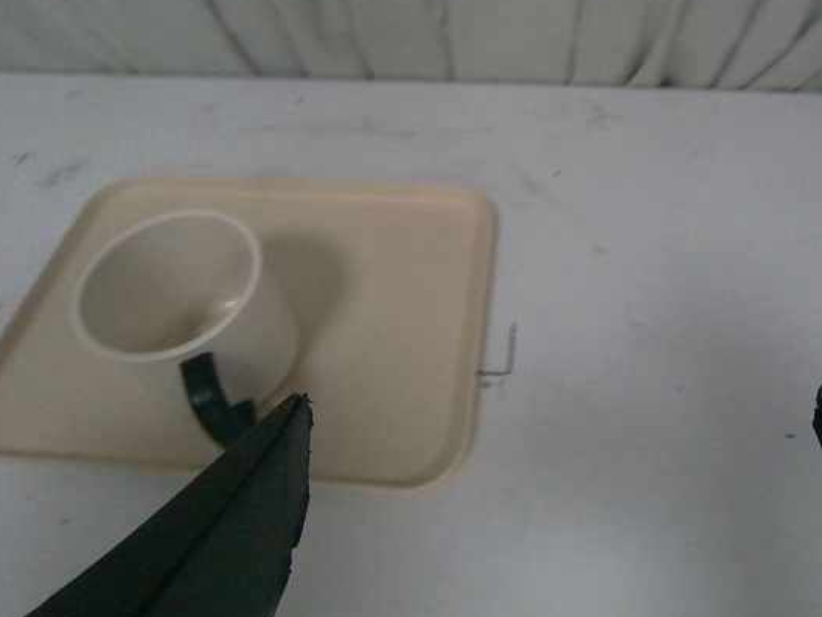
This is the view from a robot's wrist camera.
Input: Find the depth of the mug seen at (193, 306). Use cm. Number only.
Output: 39.8
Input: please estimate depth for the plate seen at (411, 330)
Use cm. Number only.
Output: 39.4
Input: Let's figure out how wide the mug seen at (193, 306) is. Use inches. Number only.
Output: 4.7
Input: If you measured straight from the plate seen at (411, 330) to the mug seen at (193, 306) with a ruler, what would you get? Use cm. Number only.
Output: 14.2
